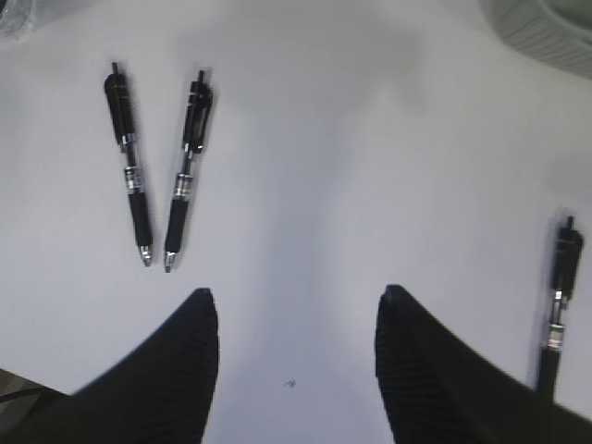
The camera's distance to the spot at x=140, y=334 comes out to 34.1 cm.
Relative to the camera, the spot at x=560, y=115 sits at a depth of 30.7 cm.
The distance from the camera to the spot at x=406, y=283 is 32.2 cm.
